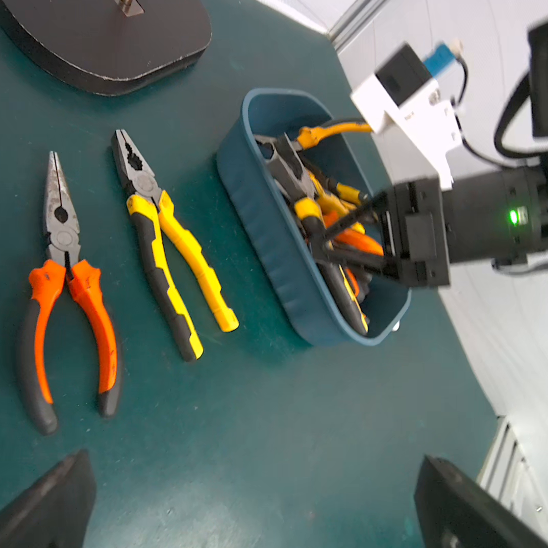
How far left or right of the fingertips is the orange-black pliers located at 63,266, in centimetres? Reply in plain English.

The left-right offset of the orange-black pliers located at 63,266 with respect to the end effector is 11.7 cm left.

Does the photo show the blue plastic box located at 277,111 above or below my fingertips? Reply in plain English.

In the photo, the blue plastic box located at 277,111 is above the fingertips.

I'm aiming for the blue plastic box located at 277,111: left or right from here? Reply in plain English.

The lateral correction needed for the blue plastic box located at 277,111 is to the right.

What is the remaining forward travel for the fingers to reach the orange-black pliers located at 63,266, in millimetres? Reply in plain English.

The forward distance from the fingertips along the approach axis to the orange-black pliers located at 63,266 is 128 mm.

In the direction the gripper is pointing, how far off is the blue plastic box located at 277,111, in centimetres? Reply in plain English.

The approach depth from the fingertips to the blue plastic box located at 277,111 is about 33.3 cm.

